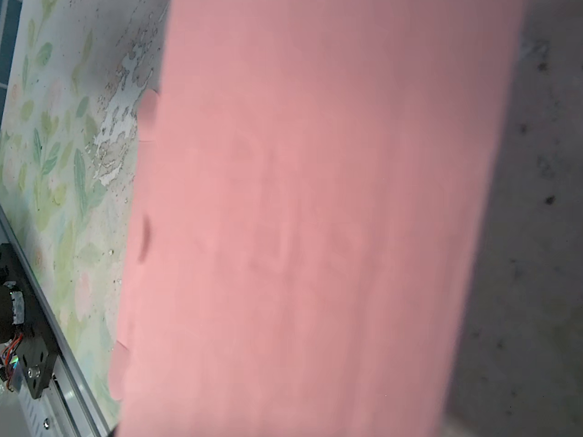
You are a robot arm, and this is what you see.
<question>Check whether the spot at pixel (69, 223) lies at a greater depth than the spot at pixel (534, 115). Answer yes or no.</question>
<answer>yes</answer>
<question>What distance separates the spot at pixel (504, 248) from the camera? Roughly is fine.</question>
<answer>114 mm</answer>
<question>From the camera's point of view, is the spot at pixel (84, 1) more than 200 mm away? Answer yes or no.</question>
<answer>yes</answer>
